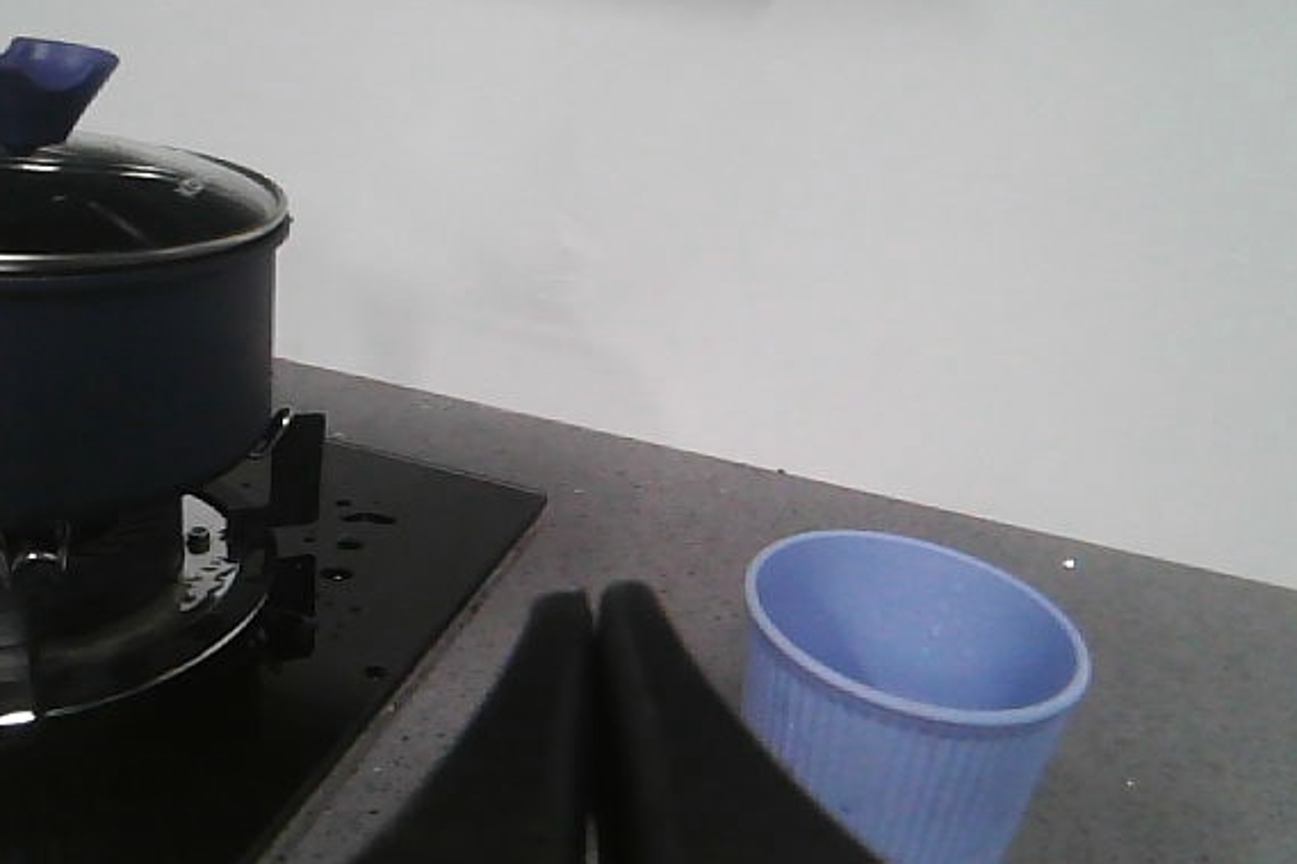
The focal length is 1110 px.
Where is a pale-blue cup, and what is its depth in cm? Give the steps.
Pixel: (910, 712)
Opposite edges: (748, 628), (1043, 772)
Span in the image = √((1043 - 748)² + (772 - 628)²) = 328 px
Actual span ≈ 7.4 cm
Depth = focal length · actual span / span in the image = 1110 · 7.4 / 328 = 25.0 cm
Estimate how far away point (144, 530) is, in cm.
39.5
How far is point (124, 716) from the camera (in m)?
0.361
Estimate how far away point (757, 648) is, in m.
0.272
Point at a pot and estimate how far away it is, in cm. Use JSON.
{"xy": [58, 359], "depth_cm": 31.8}
